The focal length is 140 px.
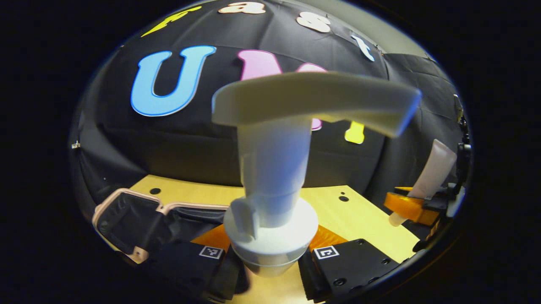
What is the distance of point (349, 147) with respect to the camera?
1.813 feet

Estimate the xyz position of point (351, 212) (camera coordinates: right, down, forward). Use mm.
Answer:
(334, 278, 466)

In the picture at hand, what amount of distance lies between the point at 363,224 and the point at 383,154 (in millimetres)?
515

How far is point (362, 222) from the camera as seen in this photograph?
0.39 meters

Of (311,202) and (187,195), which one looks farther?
(311,202)

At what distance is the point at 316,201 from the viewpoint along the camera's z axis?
1.763 feet

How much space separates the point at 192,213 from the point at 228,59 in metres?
0.52

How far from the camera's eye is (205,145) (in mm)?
423

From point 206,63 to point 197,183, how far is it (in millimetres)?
532

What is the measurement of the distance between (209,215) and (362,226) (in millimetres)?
537

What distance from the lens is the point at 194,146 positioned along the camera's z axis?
41.7cm

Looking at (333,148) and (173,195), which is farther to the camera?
(333,148)

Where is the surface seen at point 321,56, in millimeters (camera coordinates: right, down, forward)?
(178, -420, 359)

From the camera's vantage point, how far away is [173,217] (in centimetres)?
27.5

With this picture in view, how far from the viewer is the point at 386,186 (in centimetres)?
61.3

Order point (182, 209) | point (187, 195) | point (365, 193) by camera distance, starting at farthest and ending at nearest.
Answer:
point (365, 193) > point (187, 195) > point (182, 209)

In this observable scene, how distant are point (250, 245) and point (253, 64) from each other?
0.46 m

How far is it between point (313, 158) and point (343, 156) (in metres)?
0.16

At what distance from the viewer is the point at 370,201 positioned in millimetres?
712

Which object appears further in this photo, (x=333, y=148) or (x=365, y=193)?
(x=365, y=193)

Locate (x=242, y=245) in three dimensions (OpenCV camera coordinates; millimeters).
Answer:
(-20, 67, 69)

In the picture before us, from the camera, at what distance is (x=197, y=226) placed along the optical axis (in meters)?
0.29

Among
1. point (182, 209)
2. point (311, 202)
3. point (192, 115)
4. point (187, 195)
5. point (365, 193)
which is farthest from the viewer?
point (365, 193)
